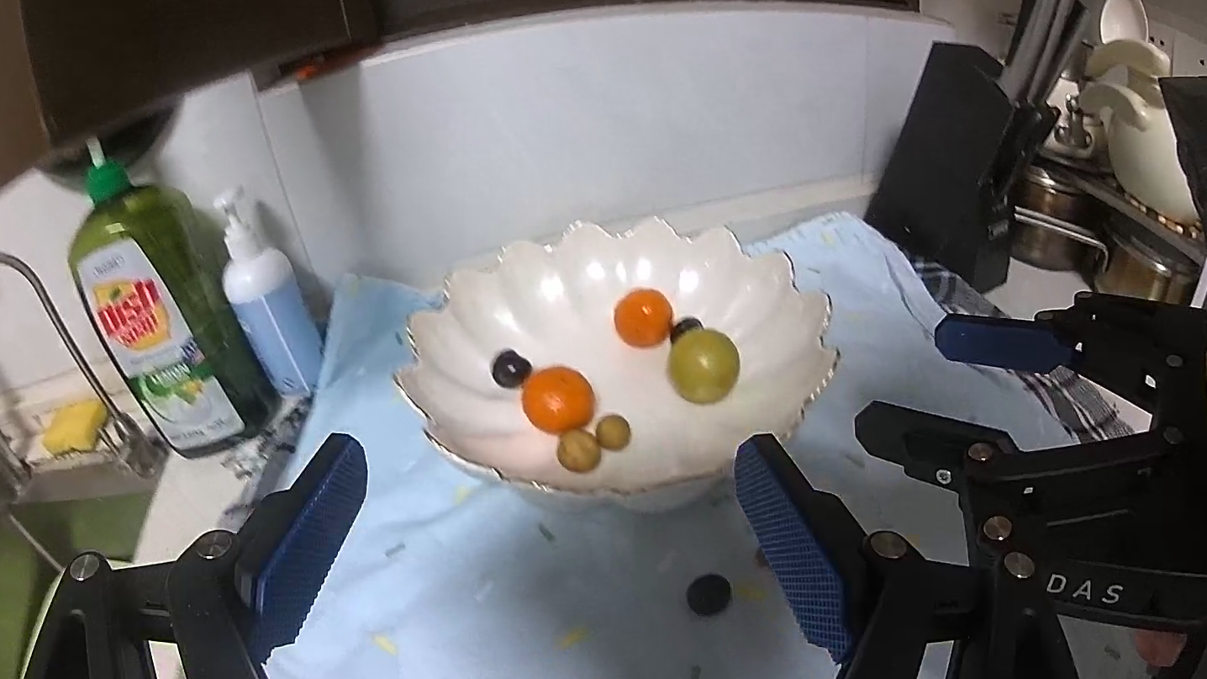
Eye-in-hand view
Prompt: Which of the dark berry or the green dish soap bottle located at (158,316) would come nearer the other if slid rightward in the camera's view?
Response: the green dish soap bottle

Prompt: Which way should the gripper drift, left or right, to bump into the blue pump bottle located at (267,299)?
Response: left

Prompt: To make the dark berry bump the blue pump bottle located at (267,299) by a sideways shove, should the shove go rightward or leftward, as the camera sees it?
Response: leftward

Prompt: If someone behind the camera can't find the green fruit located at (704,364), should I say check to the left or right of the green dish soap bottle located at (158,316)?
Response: right

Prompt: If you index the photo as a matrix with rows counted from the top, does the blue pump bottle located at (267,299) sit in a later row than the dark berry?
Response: no

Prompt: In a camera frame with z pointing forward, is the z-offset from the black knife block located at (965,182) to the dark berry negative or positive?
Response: negative

